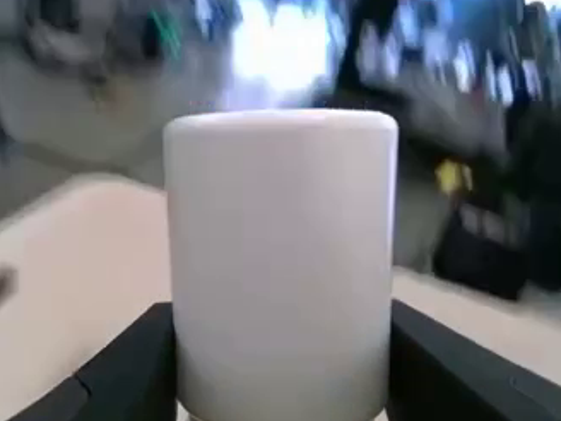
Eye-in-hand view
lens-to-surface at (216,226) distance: 9 centimeters.
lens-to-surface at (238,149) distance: 8 centimeters.
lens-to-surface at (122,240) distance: 42 centimeters.
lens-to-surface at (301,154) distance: 8 centimeters.
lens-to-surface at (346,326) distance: 9 centimeters.
